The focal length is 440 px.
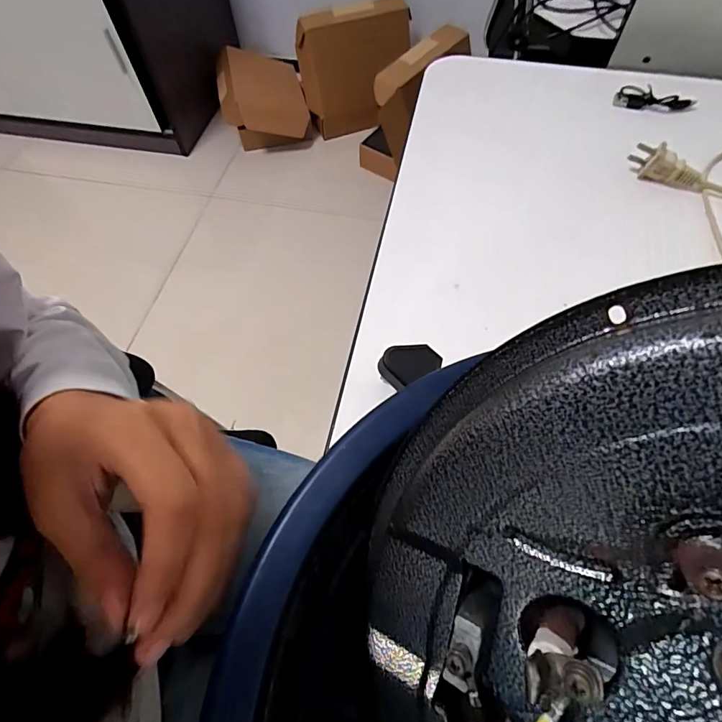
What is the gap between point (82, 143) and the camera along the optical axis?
1.448 metres

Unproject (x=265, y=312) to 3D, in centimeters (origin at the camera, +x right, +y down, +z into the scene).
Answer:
(-36.1, -18.2, 164.3)

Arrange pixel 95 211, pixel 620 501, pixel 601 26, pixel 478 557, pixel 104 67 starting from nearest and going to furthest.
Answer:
pixel 620 501 → pixel 478 557 → pixel 601 26 → pixel 104 67 → pixel 95 211

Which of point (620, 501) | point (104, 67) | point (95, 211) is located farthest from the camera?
point (95, 211)

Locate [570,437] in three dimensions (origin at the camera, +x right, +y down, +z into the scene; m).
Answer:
(0.057, 0.021, 0.120)

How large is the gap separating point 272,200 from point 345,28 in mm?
548

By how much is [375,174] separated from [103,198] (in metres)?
0.933

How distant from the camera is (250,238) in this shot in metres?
1.464

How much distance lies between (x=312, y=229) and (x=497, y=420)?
134.7cm

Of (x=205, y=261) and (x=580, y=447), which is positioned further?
(x=205, y=261)

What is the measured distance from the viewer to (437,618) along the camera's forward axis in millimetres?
150

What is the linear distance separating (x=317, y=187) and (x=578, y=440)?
1552 mm

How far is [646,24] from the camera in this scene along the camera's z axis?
45.8 cm

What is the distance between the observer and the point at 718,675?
103 millimetres

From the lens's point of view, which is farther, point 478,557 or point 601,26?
point 601,26

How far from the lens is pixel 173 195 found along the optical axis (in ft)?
4.725

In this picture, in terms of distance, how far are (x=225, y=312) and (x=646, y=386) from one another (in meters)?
1.661

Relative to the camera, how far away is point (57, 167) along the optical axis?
1460 mm

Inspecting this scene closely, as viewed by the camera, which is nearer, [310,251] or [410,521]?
[410,521]

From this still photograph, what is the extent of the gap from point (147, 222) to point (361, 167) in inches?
30.25

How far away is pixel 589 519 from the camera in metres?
0.117

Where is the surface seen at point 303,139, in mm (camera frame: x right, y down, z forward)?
(-194, -746, 1459)

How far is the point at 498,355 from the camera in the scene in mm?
156
